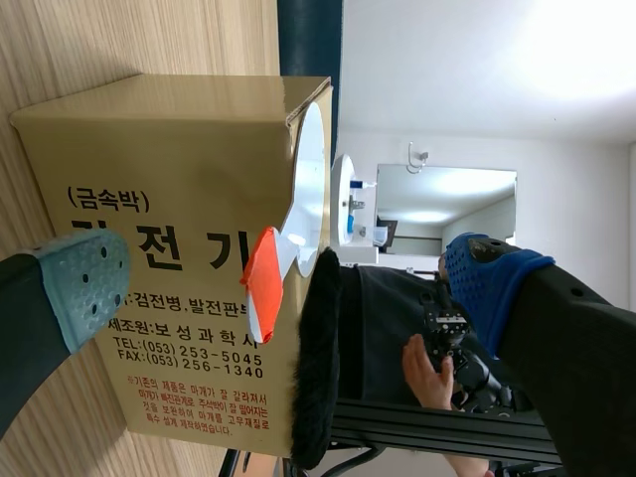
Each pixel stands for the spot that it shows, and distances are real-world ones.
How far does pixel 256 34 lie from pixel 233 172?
13.21 inches

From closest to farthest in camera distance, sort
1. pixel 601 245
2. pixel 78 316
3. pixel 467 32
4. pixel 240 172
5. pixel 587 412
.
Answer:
pixel 587 412, pixel 78 316, pixel 240 172, pixel 467 32, pixel 601 245

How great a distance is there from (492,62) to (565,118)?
78.4cm

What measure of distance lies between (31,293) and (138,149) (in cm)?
6.5

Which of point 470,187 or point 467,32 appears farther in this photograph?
point 470,187

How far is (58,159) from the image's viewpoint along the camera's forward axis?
0.139 meters

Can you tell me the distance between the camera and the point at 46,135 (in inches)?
5.32

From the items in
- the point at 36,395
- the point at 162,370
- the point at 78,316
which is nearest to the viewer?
the point at 78,316

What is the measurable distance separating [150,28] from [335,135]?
0.438 meters

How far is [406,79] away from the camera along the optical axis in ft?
6.630

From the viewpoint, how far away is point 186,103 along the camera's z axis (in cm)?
14.2

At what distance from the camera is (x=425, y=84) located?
6.750ft

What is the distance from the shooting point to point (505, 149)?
2.587m

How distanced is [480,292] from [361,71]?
2.088 meters

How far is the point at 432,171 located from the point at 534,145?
2.219ft

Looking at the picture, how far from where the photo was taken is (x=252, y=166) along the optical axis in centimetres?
12.7

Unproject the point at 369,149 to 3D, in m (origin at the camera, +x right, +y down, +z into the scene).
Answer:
(0.318, -0.611, 2.739)

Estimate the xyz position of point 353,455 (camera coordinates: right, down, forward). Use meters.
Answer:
(0.062, 0.462, 0.810)

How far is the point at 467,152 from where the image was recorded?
2.626 meters

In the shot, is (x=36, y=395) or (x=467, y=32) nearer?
(x=36, y=395)

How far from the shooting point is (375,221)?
8.735 feet

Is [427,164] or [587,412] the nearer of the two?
[587,412]

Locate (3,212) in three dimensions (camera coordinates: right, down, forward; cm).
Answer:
(-11.4, -0.9, 13.6)
